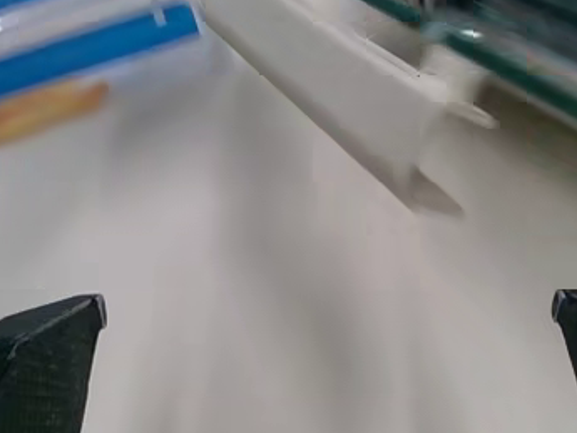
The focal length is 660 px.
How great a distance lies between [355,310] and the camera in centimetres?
22.5

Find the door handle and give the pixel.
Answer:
(321, 79)

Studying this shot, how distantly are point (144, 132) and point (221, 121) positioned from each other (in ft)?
0.145

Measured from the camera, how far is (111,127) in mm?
375

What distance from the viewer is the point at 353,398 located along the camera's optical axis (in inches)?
7.86

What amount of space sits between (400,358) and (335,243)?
6.0 cm

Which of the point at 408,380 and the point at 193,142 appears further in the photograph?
the point at 193,142

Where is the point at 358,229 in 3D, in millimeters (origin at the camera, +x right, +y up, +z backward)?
(27, -5, -255)

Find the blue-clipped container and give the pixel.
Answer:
(54, 14)

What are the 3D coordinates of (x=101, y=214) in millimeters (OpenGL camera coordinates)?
(-87, 0, -310)

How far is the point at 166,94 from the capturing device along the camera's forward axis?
1.277 ft

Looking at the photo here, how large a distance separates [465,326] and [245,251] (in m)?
0.093

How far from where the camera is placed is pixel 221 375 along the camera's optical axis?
0.717 feet

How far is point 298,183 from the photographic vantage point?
0.288m

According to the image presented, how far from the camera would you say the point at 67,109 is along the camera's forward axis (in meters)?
0.395

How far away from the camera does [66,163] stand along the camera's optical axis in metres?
0.357

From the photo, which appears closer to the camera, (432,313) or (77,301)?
(77,301)

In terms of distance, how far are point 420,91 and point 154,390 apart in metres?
0.131

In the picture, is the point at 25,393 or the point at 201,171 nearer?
the point at 25,393
